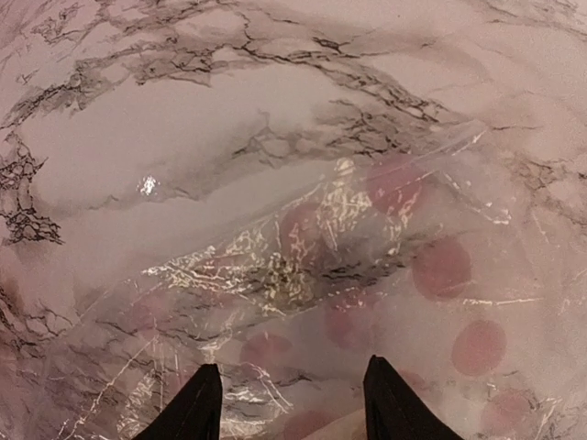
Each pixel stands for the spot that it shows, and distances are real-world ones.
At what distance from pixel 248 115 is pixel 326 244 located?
0.068 m

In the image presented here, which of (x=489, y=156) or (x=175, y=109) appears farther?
(x=175, y=109)

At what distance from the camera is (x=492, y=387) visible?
0.106m

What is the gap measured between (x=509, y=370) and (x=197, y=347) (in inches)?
5.60

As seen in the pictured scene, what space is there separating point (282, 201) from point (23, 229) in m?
0.173

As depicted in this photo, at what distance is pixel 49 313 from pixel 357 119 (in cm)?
20.0

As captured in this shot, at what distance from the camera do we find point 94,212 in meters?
0.147

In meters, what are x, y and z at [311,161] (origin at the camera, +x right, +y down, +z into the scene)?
(0.010, -0.024, 0.132)

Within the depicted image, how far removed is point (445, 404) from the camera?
10.9 cm

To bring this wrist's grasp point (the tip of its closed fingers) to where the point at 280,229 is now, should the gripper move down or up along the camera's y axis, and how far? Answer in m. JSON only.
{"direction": "up", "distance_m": 0.046}

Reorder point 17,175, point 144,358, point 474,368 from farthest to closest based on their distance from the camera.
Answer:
point 17,175, point 144,358, point 474,368

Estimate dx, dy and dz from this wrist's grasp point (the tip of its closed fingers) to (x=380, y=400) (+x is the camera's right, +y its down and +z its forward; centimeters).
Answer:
(2.4, 0.1, -1.7)

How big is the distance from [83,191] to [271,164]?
108 millimetres

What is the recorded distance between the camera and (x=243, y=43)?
145 mm

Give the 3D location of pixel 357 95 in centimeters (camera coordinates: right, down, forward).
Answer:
(3.2, -5.4, 13.2)

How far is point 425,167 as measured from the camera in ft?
0.406

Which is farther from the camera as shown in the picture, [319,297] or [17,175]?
[17,175]

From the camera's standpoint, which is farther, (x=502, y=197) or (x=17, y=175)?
(x=17, y=175)

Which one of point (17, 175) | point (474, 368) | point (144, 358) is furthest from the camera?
point (17, 175)

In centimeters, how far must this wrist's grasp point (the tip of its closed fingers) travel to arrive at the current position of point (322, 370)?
3.2

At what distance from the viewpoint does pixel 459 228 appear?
118 millimetres

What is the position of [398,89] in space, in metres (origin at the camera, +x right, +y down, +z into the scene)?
(0.051, -0.058, 0.129)

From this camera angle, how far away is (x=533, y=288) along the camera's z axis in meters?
0.109

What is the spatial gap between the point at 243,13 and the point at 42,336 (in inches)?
8.88

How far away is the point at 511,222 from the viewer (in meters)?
0.114

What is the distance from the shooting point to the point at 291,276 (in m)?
0.127

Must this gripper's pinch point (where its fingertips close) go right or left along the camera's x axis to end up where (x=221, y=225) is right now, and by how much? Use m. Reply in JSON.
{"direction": "left", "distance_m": 0.030}
